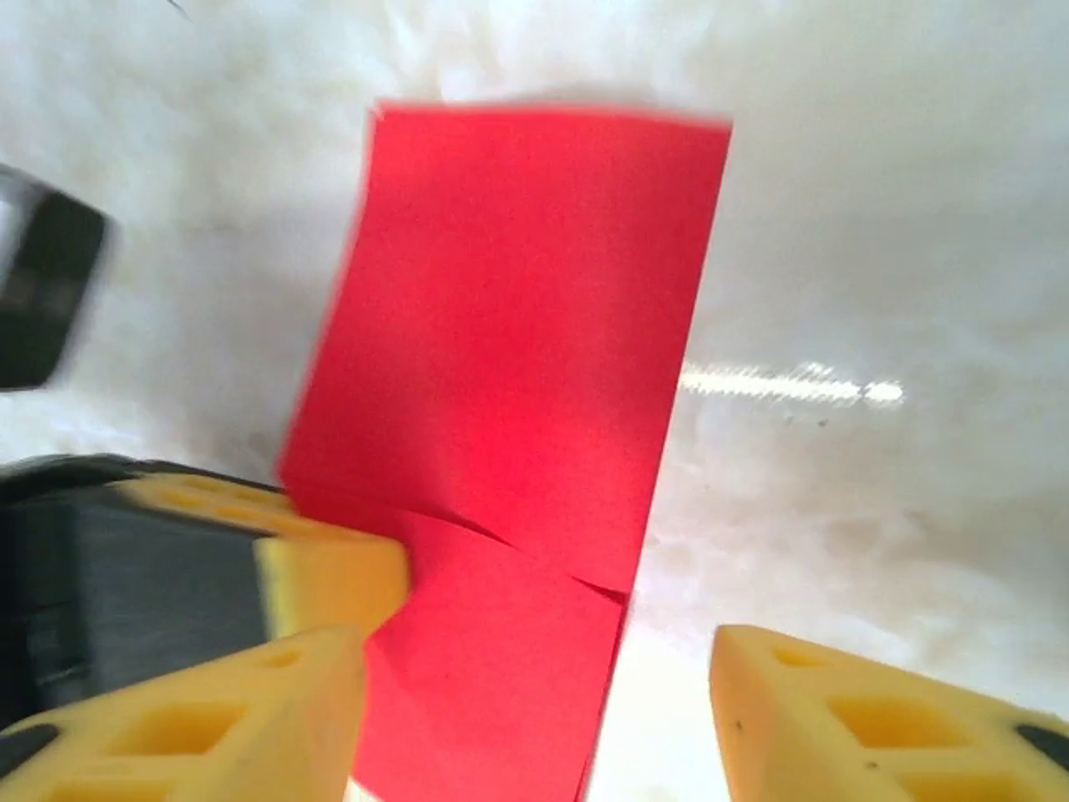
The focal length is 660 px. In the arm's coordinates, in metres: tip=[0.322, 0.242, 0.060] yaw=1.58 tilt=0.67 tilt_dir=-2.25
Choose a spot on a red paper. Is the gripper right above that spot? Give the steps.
Red paper: at (480, 425)
Going straight down, the gripper lands at: (665, 568)
Offset right in the picture ≈ -0.046 m
Offset up in the picture ≈ 0.028 m
Picture right, in the arm's axes = (cos(yaw), sin(yaw)) = (cos(1.58), sin(1.58)) = (-0.009, 1.000)
Picture up, in the arm's axes = (-sin(yaw), cos(yaw)) = (-1.000, -0.009)
Move = offset right * picture right + offset up * picture up = -0.046 * (-0.009, 1.000) + 0.028 * (-1.000, -0.009) = (-0.028, -0.046) m
Goal = tip + move = (0.322, 0.242) + (-0.028, -0.046) = (0.294, 0.196) m
Distance to move = sqrt((-0.028)^2 + (-0.046)^2) = 0.054 m
Lined up (within 0.02 m)? 0.054 >= 0.02, so no
